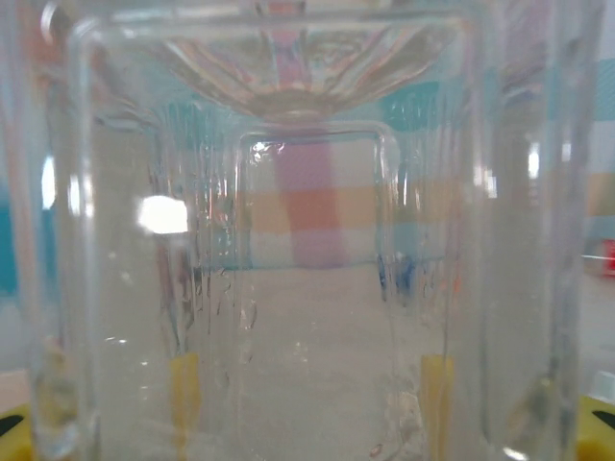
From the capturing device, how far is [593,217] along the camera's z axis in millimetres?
634

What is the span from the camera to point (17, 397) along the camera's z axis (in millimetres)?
320

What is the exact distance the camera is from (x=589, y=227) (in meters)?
0.644

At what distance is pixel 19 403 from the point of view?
0.322 meters

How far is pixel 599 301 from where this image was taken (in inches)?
22.97

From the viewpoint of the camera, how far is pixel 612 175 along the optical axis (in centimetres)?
58.6

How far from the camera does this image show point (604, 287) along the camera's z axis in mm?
603

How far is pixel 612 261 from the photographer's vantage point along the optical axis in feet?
1.953
